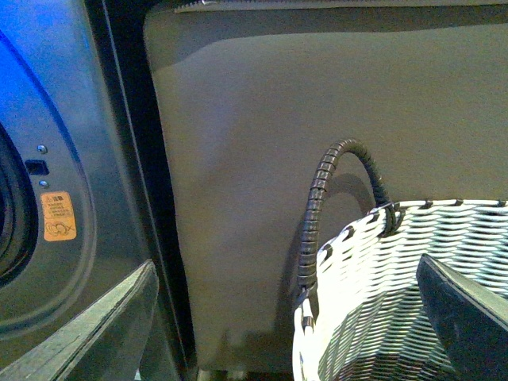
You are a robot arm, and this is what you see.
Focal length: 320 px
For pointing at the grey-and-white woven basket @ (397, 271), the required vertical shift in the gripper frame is down.
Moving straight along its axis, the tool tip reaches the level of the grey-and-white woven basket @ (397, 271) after 17.4 cm.
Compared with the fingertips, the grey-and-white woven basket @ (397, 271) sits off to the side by 14.4 cm to the right.
